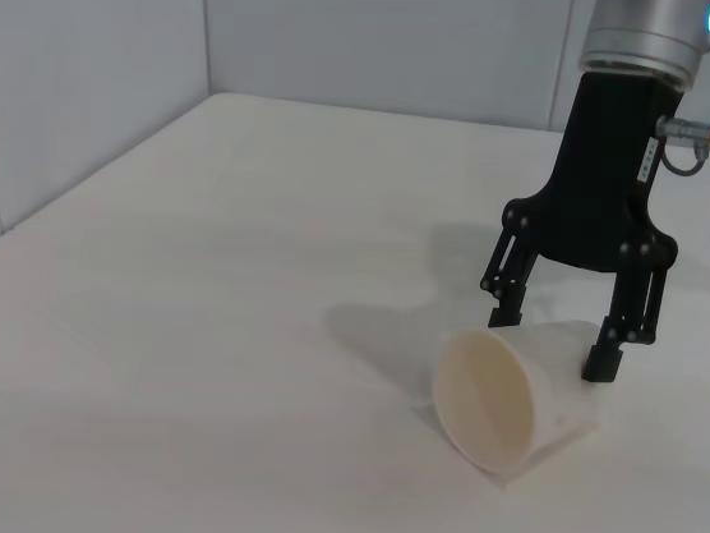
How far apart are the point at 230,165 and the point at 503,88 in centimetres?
31.9

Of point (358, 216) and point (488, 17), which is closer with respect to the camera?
point (358, 216)

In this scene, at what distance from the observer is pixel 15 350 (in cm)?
46.6

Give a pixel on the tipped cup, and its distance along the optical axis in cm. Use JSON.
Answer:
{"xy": [506, 396], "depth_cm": 38.1}

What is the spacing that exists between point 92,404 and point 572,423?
10.10 inches

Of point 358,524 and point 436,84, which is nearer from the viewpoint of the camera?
point 358,524

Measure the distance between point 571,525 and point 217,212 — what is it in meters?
0.388

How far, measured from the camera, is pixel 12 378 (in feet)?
1.454

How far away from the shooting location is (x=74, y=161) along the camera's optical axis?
26.43 inches

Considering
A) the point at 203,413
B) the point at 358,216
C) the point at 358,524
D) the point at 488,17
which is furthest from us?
the point at 488,17

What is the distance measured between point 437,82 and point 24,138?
0.446 metres

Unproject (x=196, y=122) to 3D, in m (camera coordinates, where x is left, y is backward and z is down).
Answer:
(0.170, -0.837, -0.154)

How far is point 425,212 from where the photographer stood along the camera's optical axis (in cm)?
66.9

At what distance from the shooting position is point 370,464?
1.310 feet

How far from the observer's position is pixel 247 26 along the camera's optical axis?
2.891 feet

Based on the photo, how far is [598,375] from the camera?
395mm

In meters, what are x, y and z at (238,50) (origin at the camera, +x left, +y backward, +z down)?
(0.133, -0.897, -0.247)

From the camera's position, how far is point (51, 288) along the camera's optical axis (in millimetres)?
529
